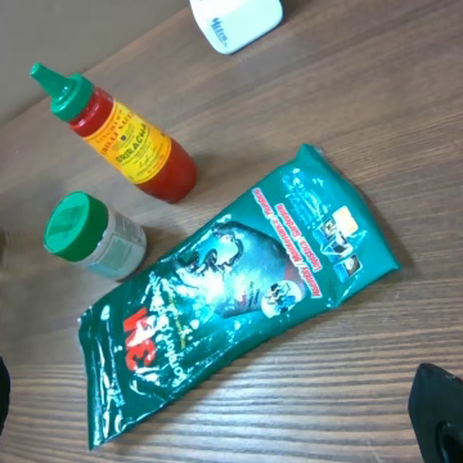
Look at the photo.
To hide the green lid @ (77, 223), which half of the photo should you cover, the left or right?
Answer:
left
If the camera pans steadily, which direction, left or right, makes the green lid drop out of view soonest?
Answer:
right
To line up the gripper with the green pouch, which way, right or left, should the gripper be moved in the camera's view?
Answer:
right
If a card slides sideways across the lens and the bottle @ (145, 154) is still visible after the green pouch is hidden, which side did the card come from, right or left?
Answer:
right
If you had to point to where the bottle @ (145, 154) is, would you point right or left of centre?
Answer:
left
